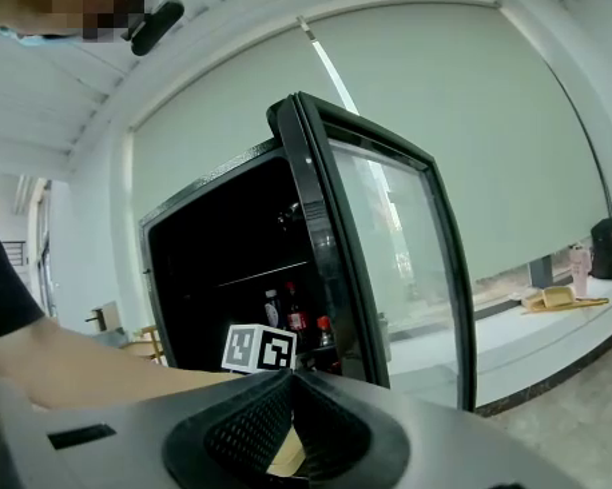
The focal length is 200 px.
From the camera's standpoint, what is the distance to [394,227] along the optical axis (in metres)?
0.302

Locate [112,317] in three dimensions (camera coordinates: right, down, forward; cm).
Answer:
(-142.5, 50.3, 105.3)

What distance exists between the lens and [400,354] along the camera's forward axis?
0.245 meters

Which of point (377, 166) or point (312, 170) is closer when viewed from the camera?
point (312, 170)

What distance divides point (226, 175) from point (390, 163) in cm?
27.1

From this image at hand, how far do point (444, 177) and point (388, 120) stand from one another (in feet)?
1.313

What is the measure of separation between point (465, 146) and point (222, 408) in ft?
4.245

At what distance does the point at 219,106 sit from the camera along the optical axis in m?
1.203

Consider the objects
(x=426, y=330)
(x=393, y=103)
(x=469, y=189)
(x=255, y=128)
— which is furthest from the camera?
(x=255, y=128)

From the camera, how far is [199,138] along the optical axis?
1.216 meters

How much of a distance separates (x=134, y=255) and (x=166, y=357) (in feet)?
4.697

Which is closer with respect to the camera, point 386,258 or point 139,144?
point 386,258

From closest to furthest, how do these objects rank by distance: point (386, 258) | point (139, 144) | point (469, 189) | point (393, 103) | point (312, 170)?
point (312, 170) → point (386, 258) → point (469, 189) → point (393, 103) → point (139, 144)

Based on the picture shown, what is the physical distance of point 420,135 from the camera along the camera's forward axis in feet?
2.969

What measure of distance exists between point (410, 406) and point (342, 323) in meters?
0.117

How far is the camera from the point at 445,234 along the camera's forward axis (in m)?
0.394

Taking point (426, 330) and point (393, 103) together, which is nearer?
point (426, 330)

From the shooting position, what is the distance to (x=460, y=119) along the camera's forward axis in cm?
85.6

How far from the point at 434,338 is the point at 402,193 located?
274 mm

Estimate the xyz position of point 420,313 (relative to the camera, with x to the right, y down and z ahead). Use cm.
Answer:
(19.2, 11.1, 30.0)

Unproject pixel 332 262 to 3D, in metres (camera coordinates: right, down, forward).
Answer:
(0.024, 0.016, 0.181)

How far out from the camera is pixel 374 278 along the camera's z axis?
24.3 cm

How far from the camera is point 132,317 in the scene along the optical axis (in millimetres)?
1104
